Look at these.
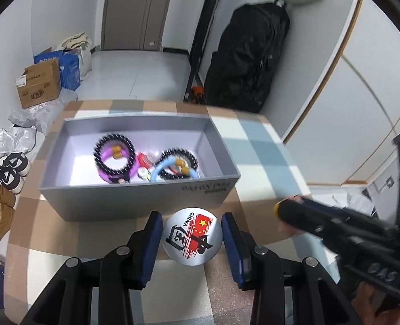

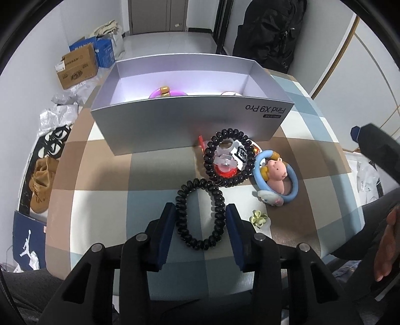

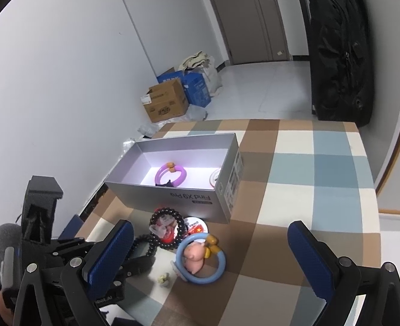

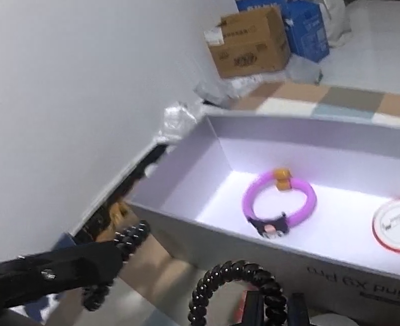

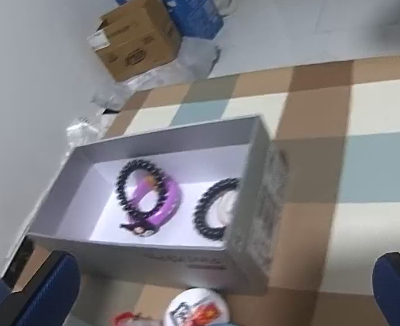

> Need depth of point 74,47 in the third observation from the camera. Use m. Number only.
0.729
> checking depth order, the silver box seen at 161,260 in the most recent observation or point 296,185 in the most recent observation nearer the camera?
silver box seen at 161,260 in the most recent observation
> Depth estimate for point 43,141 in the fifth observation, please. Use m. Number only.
1.099
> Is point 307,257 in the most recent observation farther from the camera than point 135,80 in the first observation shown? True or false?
false
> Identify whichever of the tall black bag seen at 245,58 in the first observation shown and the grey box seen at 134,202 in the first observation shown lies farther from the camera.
tall black bag
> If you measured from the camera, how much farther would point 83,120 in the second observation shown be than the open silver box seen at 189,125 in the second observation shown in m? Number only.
0.030
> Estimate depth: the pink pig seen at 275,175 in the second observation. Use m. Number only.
0.132
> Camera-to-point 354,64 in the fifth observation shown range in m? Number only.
0.299
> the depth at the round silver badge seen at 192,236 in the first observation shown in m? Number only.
0.109
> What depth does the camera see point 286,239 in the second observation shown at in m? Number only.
0.120
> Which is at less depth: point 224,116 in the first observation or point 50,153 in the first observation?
point 50,153 in the first observation
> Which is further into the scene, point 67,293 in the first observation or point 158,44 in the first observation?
point 158,44 in the first observation
